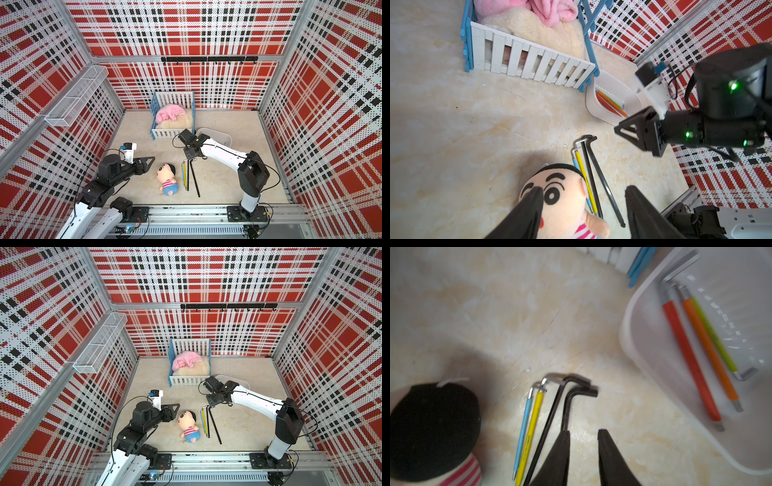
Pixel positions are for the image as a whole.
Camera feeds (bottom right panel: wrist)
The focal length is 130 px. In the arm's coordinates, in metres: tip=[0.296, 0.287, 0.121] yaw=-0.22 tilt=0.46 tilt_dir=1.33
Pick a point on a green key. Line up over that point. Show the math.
Green key: pixel (714, 334)
Going straight down, the gripper lands at: (581, 399)
Offset right in the picture ~ 0.197 m
Offset up in the picture ~ 0.094 m
Picture right, in the arm's axes = (cos(yaw), sin(yaw)) = (cos(-0.22), sin(-0.22)) = (0.976, -0.218)
Picture up, in the arm's axes = (-sin(yaw), cos(yaw)) = (0.218, 0.976)
Move = offset right * picture right + offset up * picture up = 0.197 * (0.976, -0.218) + 0.094 * (0.218, 0.976) = (0.213, 0.049) m
New position = tip + move = (0.296, 0.287) + (0.213, 0.049) = (0.509, 0.336) m
Distance to move = sqrt(0.213**2 + 0.049**2) = 0.219 m
Lined up already (within 0.02 m)? 0.219 >= 0.02, so no
